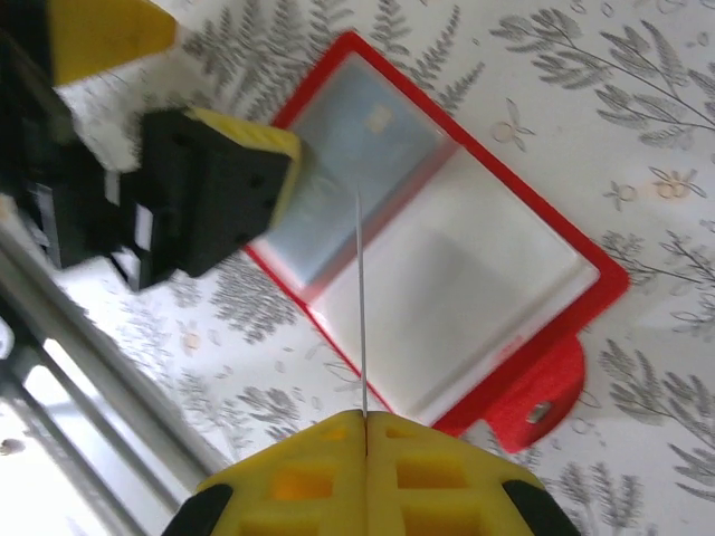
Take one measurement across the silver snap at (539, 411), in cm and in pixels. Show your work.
True size: about 1.1 cm
Edges: (529, 422), (548, 402)
Size in the image = sqrt((548 - 529)^2 + (422 - 402)^2) = 28 px
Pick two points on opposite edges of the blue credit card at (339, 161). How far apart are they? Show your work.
True size: about 8.6 cm
Edges: (266, 241), (401, 95)
Size in the image = sqrt((401 - 266)^2 + (241 - 95)^2) = 199 px
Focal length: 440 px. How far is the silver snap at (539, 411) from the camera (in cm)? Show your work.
Distance = focal length * true size / size in the image = 440 * 1.1 / 28 = 17.3 cm
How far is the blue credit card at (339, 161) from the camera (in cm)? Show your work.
Distance = focal length * true size / size in the image = 440 * 8.6 / 199 = 19.0 cm
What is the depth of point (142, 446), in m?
0.236
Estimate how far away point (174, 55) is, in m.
0.235
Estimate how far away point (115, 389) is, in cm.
24.4
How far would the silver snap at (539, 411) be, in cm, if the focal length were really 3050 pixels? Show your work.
Distance = focal length * true size / size in the image = 3050 * 1.1 / 28 = 119.8 cm
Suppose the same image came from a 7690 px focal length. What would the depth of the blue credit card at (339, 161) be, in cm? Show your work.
Distance = focal length * true size / size in the image = 7690 * 8.6 / 199 = 332.3 cm
